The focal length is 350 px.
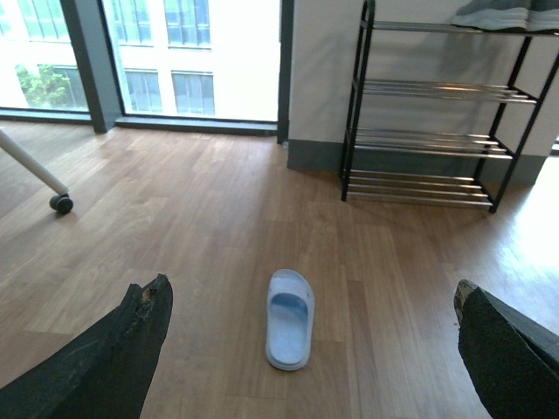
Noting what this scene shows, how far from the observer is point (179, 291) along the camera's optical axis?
30.94 inches

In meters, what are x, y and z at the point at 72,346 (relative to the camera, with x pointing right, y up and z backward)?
(-0.042, -0.027, -0.071)

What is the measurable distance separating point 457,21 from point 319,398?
3.516ft

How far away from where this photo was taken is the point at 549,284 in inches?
32.61

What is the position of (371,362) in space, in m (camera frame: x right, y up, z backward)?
(0.174, -0.278, -0.649)

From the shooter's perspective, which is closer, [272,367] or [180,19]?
[272,367]

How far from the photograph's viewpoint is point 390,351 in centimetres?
67.0

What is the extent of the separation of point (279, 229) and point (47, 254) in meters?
0.607

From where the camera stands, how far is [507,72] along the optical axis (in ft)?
3.653

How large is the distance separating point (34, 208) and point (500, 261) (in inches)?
53.38

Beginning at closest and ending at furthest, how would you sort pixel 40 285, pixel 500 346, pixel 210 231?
1. pixel 500 346
2. pixel 40 285
3. pixel 210 231

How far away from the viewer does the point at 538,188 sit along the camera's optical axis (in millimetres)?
1264

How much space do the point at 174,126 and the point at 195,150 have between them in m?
0.324

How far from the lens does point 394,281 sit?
82.7 centimetres

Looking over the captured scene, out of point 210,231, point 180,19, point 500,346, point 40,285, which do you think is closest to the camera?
point 500,346

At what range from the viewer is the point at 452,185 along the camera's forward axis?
1230mm

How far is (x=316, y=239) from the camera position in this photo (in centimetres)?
96.0

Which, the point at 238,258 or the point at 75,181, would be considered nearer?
the point at 238,258

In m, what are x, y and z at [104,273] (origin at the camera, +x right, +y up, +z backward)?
(-0.416, -0.142, -0.827)

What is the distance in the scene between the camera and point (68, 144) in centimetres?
153.7

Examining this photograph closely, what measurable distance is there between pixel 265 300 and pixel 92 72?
146.8 cm

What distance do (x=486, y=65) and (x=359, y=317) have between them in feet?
3.057

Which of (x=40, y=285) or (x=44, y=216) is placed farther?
(x=44, y=216)
